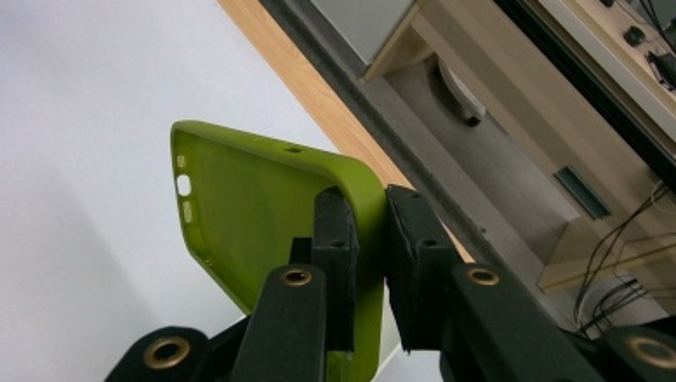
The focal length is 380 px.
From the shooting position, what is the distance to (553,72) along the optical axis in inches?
47.51

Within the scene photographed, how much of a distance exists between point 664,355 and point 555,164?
4.800 feet

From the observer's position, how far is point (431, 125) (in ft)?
5.725

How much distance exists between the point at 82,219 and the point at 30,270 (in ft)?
0.173

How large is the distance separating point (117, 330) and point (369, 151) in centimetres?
38.5

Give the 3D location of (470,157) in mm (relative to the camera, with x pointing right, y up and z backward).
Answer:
(613, 158, -1760)

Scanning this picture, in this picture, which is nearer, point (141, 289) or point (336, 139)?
point (141, 289)

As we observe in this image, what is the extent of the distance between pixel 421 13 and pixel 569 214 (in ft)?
4.182

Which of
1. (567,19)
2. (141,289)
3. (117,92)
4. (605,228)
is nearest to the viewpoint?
(141,289)

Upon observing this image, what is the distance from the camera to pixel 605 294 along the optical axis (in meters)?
1.385

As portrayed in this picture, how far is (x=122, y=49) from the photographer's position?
425 millimetres

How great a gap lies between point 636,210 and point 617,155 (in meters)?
0.186

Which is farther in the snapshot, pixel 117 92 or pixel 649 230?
pixel 649 230

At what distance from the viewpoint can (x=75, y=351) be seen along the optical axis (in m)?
0.272

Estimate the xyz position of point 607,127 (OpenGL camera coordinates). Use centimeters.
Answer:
(83.7, 19.8, -117.5)

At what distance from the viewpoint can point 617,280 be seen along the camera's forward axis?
132.6 cm

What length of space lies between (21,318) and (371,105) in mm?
1470

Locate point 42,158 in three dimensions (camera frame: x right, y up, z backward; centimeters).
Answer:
(-26.0, 2.8, -32.7)

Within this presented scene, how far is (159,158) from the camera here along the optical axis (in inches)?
14.91

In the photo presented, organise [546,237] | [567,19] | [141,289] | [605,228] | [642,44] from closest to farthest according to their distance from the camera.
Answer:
[141,289], [567,19], [642,44], [605,228], [546,237]

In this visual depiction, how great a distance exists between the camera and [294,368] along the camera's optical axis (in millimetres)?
48

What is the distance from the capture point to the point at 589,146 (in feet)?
4.023

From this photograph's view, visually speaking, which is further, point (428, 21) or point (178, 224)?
point (428, 21)
